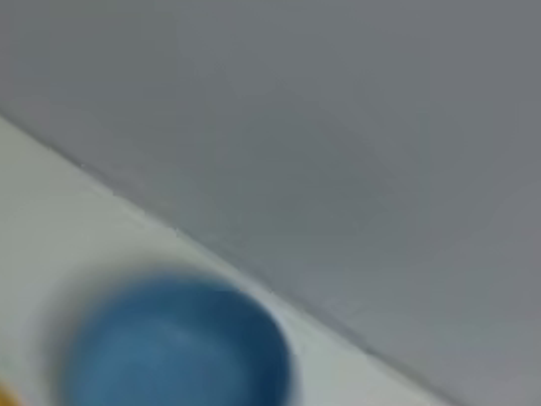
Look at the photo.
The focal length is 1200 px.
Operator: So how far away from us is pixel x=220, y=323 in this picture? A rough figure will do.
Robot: ~25 inches
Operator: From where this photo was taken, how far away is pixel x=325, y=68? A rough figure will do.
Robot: ~20 inches
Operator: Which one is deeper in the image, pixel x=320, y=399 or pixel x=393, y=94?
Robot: Pixel x=320, y=399
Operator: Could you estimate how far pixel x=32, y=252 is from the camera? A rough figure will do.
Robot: ~25 inches
